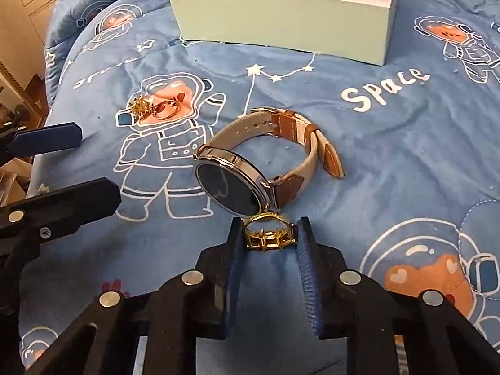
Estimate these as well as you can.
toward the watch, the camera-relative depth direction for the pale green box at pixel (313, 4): closer
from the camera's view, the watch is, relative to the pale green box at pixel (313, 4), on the left.
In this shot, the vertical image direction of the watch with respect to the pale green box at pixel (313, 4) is down.
